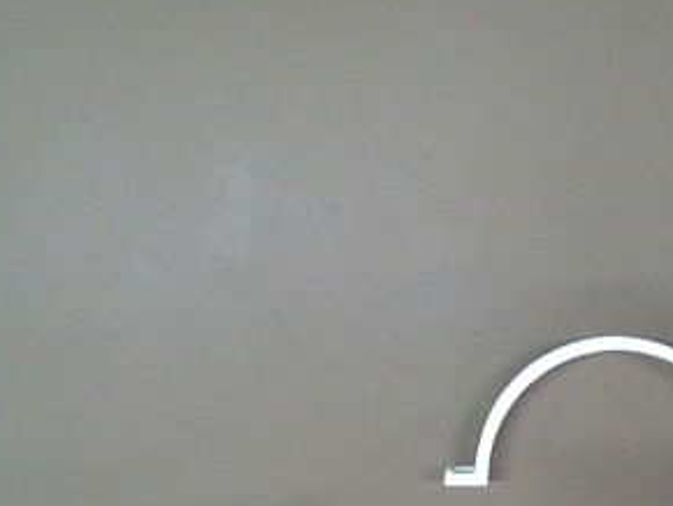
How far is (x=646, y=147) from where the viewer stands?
1.684 feet

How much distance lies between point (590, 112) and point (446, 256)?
119 millimetres

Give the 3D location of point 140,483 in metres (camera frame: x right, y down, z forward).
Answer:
(-0.125, 0.149, 0.586)

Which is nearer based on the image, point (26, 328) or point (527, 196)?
point (527, 196)

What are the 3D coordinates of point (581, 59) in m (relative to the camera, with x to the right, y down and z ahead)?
(0.143, -0.113, 0.524)

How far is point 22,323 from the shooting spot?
608 mm

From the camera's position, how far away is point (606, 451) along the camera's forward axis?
0.514 m

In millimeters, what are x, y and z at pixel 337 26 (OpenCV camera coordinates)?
(3, -134, 560)

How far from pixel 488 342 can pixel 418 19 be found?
0.196 meters

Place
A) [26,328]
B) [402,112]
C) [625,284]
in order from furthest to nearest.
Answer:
1. [26,328]
2. [402,112]
3. [625,284]

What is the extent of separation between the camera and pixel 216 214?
577mm

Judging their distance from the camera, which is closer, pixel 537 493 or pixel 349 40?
pixel 537 493

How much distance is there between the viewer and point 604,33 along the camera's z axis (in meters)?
0.521

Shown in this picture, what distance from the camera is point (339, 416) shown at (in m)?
0.555

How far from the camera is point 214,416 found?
1.887 feet

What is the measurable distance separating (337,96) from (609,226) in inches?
7.10

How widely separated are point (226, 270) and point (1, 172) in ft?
0.524

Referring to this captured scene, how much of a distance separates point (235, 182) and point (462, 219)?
142 millimetres

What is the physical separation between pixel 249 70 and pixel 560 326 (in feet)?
0.800

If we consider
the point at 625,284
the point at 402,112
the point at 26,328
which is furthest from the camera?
the point at 26,328

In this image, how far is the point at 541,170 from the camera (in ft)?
1.733

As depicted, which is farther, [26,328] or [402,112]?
[26,328]

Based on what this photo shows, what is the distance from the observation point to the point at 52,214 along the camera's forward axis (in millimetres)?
603
